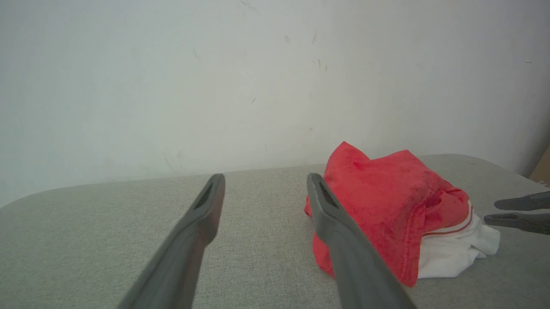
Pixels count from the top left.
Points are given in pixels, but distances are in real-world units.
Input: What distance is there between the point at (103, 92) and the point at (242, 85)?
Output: ~30.6 cm.
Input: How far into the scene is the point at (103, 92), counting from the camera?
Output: ~46.0 cm.
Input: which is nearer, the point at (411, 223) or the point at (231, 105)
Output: The point at (411, 223).
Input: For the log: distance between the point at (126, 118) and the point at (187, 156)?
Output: ~16.3 cm.
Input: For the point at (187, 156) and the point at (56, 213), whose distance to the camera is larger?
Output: The point at (187, 156).
